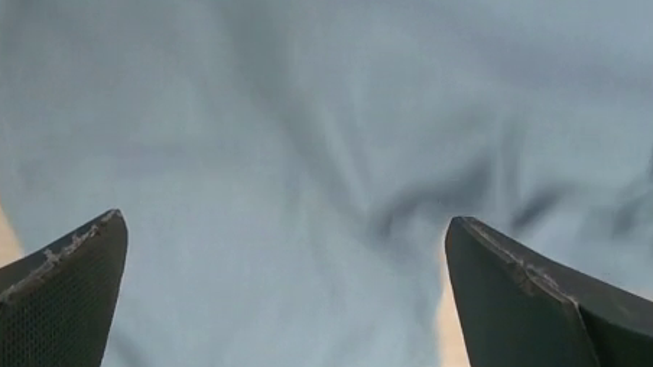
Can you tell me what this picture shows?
A wrinkled blue-grey cloth lies spread over a pale tan surface, with two dark gripper fingers reaching in from the lower corners.
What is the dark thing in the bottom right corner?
A gripper finger
how much further does the gripper need to advance to be level with the blue cloth at [346, 26]
Approximately 143 mm.
Sideways, where's the blue cloth at [346, 26] compared to the fingertips?
It's 25 mm to the right.
